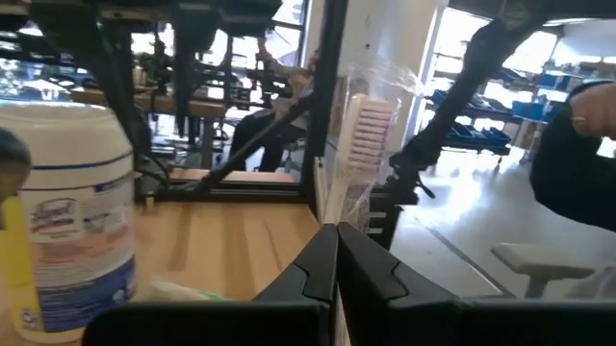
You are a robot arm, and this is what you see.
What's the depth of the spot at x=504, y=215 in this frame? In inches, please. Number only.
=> 123.7
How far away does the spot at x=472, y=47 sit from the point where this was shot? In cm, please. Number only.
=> 58.9
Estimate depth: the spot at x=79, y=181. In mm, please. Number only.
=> 252
